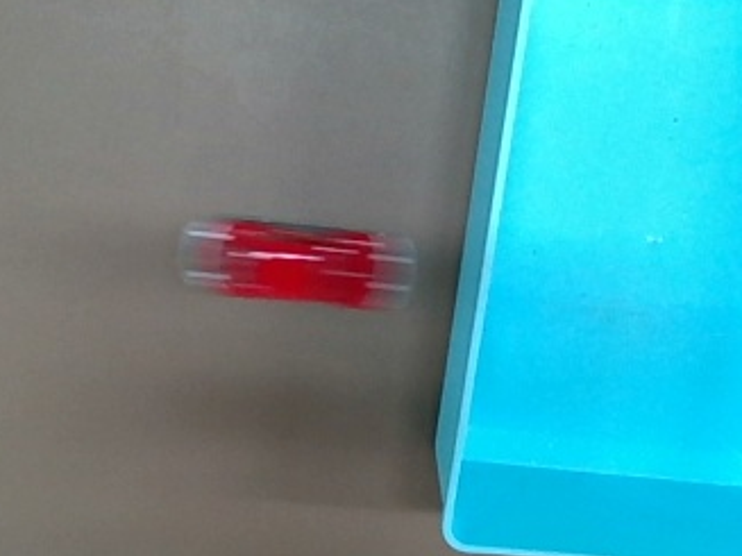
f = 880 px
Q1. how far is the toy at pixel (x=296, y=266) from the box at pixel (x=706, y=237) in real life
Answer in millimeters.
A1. About 249 mm.

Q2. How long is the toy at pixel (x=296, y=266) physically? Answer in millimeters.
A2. About 137 mm.

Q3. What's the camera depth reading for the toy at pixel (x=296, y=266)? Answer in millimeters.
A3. About 489 mm.

